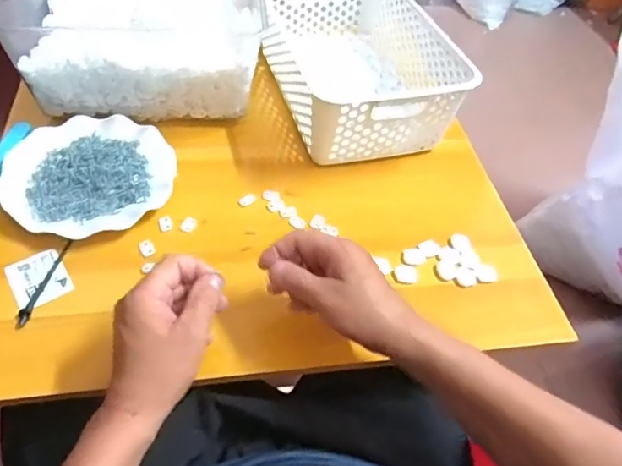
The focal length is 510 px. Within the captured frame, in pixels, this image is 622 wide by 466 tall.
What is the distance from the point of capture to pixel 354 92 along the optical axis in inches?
28.94

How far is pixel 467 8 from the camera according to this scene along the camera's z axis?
2.015 m

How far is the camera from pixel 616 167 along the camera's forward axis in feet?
3.853

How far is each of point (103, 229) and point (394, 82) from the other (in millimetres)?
443

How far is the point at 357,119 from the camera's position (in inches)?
22.23

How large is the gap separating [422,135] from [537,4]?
5.624ft

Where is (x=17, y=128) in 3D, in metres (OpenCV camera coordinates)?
(-0.361, -0.129, 0.599)

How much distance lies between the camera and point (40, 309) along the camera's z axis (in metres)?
0.465

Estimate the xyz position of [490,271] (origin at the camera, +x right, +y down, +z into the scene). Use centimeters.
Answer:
(18.8, 4.0, 54.3)

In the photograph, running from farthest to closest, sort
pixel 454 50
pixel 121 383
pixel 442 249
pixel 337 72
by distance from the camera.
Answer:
pixel 337 72
pixel 454 50
pixel 442 249
pixel 121 383

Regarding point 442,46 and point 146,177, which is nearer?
point 146,177

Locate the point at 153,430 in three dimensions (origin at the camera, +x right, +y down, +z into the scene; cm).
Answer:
(-11.0, 13.8, 35.3)

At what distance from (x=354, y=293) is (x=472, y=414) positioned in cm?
12.4

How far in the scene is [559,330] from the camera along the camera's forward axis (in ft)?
1.702

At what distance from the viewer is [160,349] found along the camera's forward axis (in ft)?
1.179

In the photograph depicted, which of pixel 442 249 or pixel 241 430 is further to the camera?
pixel 442 249

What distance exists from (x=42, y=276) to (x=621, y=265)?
1040 millimetres

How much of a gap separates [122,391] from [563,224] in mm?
1062

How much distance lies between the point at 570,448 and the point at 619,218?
0.807m

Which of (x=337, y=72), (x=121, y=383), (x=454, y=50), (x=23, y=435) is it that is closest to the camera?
(x=121, y=383)

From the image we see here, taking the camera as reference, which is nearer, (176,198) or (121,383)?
(121,383)

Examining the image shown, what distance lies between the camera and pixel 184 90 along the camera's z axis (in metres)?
0.594

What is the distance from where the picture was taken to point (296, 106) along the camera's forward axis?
0.644 metres
